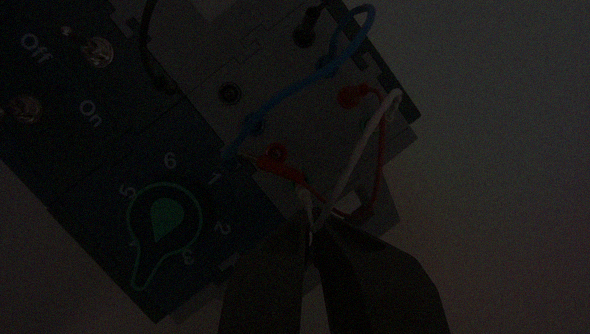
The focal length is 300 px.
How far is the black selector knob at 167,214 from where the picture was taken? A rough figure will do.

16 centimeters

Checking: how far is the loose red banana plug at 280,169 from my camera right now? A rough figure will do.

18 centimeters

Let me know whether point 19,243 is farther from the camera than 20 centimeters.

yes

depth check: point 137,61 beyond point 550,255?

no

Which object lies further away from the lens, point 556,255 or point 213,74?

point 556,255

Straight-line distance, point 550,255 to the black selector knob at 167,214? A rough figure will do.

37 centimeters

